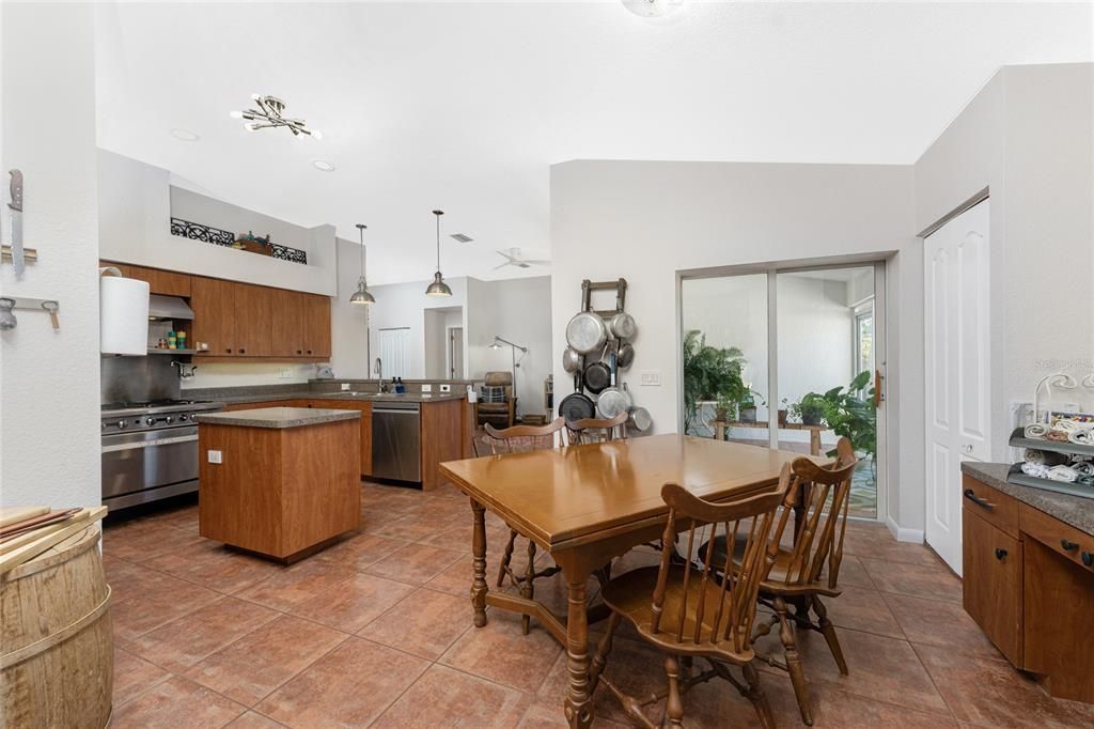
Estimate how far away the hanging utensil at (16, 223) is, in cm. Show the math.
Opposite edges: (15, 169), (17, 276)
True span ≈ 37.3 cm
Span in pixels = √((17 - 15)² + (276 - 169)²) = 107 px
Focal length ≈ 430 px
Distance = focal length · true span / span in pixels = 430 · 37.3 / 107 = 149.9 cm
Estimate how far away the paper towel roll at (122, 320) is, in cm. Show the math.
Opposite edges: (124, 277), (124, 355)
True span ≈ 35.6 cm
Span in pixels = 355 - 277 = 78 px
Distance = focal length · true span / span in pixels = 430 · 35.6 / 78 = 196.3 cm
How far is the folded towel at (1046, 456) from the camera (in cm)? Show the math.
Opposite edges: (1024, 453), (1067, 462)
True span ≈ 17.6 cm
Span in pixels = √((1067 - 1024)² + (462 - 453)²) = 44 px
Distance = focal length · true span / span in pixels = 430 · 17.6 / 44 = 172.0 cm
